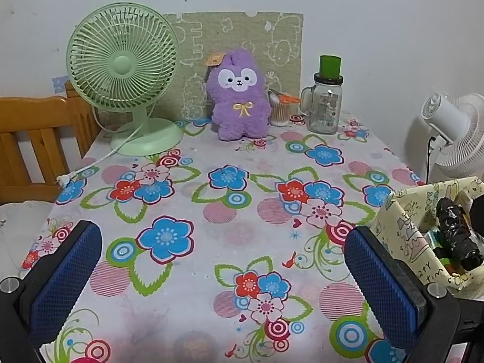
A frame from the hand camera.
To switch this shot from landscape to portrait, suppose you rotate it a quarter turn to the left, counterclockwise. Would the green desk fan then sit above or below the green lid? below
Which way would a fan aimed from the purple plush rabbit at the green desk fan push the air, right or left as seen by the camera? left
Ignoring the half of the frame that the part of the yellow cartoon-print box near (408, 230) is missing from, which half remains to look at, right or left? right
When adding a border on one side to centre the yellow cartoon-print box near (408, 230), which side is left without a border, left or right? left
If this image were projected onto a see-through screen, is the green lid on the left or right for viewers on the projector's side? right
